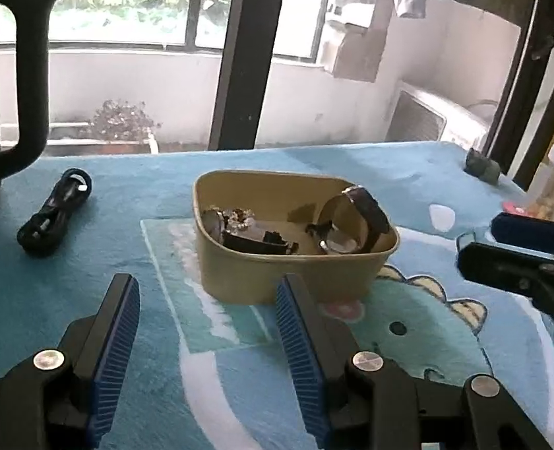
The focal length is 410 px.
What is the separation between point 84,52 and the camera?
5.038 ft

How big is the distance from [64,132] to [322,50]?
4.735ft

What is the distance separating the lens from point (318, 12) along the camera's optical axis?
80.14 inches

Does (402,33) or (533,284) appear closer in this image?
(533,284)

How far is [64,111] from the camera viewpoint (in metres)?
1.64

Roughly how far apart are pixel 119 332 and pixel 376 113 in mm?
2533

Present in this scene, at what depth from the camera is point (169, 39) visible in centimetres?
176.7

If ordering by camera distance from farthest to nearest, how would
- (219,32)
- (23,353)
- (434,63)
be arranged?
(434,63)
(219,32)
(23,353)

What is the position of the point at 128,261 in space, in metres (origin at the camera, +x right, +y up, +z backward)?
(-0.116, -0.031, -0.307)

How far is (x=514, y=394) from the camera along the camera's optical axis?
269 mm

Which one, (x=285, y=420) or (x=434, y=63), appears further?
(x=434, y=63)

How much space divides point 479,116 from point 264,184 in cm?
214.7

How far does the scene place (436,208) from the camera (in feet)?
1.59

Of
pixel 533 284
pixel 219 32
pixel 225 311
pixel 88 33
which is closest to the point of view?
pixel 533 284

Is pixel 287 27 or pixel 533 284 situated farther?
pixel 287 27

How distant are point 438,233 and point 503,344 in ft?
0.53

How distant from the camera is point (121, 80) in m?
1.68

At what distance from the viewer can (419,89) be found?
2.23 m

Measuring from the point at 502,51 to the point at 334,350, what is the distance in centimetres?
200.7

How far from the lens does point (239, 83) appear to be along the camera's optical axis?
0.58m

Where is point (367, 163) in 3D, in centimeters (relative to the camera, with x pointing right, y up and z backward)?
(12.7, 8.2, -55.2)

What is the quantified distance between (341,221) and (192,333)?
0.18m

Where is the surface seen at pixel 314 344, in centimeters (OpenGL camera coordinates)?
(0.9, -2.8, -9.2)
